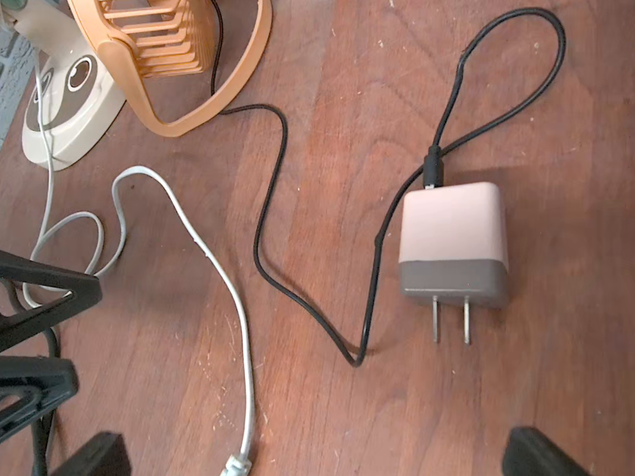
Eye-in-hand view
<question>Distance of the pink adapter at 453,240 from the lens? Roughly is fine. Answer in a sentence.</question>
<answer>Along the camera's viewing axis, the pink adapter at 453,240 is 16 cm out.</answer>
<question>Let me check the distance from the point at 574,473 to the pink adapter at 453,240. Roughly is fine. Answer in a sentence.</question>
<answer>Between the point at 574,473 and the pink adapter at 453,240, the distance is 9 cm.</answer>
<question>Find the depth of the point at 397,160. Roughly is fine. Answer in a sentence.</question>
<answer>Looking through the camera, the point at 397,160 is about 21 cm away.</answer>
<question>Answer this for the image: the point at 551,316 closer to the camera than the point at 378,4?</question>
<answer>yes</answer>
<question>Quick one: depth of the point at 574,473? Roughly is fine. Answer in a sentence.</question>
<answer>The point at 574,473 sits 8 cm from the camera.</answer>
